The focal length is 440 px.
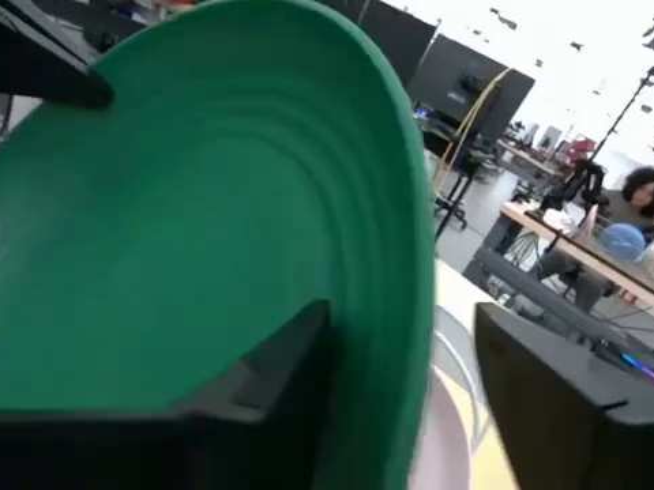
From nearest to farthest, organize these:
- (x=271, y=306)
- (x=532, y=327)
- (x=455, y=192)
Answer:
(x=532, y=327) → (x=271, y=306) → (x=455, y=192)

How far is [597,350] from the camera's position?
1994 millimetres

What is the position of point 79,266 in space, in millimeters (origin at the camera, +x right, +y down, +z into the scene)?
(-95, 8, 178)

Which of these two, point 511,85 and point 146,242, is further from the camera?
point 511,85

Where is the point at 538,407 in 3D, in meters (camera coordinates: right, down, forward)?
(0.036, 0.027, 0.071)

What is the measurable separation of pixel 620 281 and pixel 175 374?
2.39 meters

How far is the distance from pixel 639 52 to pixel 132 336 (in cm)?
551.9

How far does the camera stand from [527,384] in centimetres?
7.5

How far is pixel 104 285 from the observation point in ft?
0.56

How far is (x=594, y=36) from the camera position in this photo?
4296 mm

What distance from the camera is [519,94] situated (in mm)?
2473

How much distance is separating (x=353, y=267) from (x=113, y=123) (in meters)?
0.15

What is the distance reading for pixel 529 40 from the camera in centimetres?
453.2

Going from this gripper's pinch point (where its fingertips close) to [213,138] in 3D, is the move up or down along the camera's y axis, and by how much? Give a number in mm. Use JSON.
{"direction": "up", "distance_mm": 61}

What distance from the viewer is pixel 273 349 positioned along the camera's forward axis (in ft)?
0.26

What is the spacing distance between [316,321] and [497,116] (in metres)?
2.71

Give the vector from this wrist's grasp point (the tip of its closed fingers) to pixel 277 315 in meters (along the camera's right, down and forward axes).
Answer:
(-0.033, 0.000, 0.017)

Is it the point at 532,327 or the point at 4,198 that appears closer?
the point at 532,327

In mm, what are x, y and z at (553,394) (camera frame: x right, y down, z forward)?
(36, 24, 66)

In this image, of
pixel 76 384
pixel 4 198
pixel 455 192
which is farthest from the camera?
pixel 455 192

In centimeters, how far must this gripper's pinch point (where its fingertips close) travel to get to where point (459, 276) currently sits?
117.9

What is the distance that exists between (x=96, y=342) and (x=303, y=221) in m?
0.09

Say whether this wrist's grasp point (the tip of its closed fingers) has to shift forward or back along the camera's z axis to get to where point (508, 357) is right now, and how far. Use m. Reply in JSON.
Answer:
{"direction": "back", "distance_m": 0.026}

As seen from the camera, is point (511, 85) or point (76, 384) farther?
point (511, 85)

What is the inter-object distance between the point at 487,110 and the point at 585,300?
1315mm

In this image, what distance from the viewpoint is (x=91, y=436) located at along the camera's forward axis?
36 millimetres

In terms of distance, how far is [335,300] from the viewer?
0.11 metres
